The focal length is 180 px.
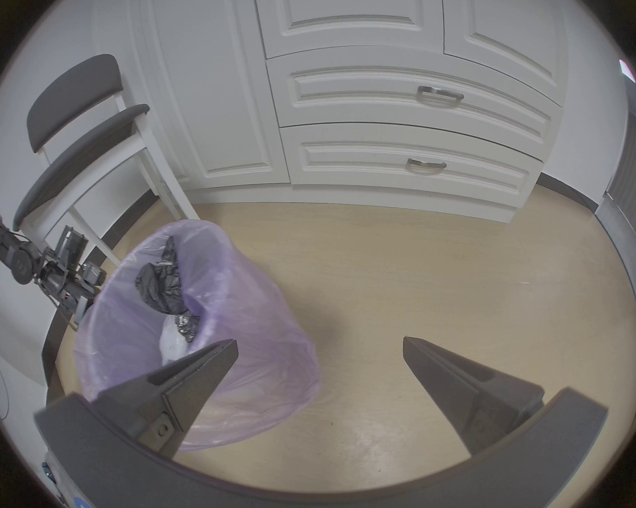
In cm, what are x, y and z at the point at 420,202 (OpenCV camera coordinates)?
(32.8, -16.3, 51.2)

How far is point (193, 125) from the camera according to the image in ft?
1.41

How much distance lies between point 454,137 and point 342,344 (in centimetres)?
54.3

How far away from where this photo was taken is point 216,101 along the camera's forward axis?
0.37 m

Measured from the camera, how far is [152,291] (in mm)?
212

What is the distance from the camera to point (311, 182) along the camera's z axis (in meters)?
0.54

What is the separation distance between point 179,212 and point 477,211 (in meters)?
1.21

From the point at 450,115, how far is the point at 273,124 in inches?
17.71

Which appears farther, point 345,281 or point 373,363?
point 345,281

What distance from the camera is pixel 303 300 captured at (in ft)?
1.26

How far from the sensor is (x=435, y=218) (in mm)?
506

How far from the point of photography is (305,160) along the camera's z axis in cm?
48.5

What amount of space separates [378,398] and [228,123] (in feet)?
2.45

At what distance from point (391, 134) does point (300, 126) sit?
0.771ft

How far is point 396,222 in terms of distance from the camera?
0.51m

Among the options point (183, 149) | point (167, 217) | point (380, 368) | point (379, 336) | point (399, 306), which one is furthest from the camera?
point (167, 217)

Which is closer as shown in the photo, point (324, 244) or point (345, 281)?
point (345, 281)

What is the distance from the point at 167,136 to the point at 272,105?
0.45 m

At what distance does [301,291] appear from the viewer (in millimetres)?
400

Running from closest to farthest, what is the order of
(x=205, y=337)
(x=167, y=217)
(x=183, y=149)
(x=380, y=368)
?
(x=205, y=337) < (x=380, y=368) < (x=183, y=149) < (x=167, y=217)

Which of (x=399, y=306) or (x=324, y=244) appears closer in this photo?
(x=399, y=306)

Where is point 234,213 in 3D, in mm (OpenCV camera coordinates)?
(-318, -155, 639)

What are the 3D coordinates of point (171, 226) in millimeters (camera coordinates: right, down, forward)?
(-207, -38, 207)
